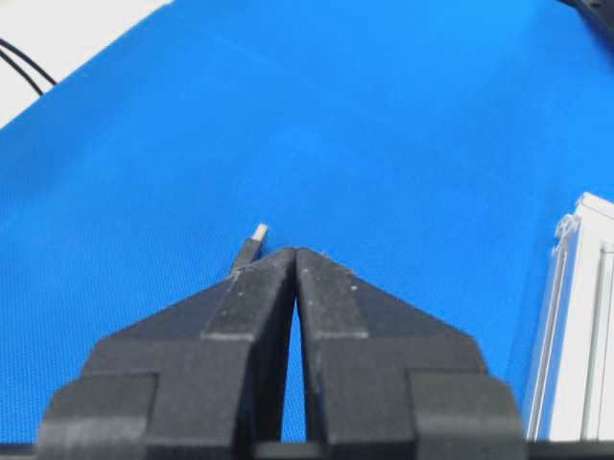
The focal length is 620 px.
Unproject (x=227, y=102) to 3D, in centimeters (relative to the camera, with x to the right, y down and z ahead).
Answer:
(-4.0, -7.3, 33.3)

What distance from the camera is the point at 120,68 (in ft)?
1.088

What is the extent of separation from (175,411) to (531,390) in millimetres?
219

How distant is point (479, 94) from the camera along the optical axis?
36.2cm

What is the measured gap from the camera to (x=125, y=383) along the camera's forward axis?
69mm

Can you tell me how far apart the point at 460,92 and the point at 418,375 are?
1.038 ft

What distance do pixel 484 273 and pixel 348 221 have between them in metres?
0.068

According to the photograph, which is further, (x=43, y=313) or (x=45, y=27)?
(x=45, y=27)

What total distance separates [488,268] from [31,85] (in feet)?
0.825

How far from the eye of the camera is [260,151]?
0.317 m

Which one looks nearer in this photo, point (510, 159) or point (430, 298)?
point (430, 298)

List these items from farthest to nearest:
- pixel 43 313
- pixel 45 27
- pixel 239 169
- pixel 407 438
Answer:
pixel 45 27, pixel 239 169, pixel 43 313, pixel 407 438

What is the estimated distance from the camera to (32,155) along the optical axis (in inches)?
11.26

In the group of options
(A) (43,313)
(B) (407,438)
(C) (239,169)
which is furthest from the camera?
(C) (239,169)

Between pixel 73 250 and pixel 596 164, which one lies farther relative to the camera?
pixel 596 164

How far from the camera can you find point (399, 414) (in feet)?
0.217

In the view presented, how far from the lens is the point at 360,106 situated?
1.134ft

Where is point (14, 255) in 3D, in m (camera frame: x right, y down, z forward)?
(-0.119, 0.007, 0.258)

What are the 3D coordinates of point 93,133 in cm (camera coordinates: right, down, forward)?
(-10.1, -5.1, 30.1)

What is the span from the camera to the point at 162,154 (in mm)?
304

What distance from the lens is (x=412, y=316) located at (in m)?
0.093

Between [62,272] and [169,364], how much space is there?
203 mm

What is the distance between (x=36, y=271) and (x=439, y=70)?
0.249 metres
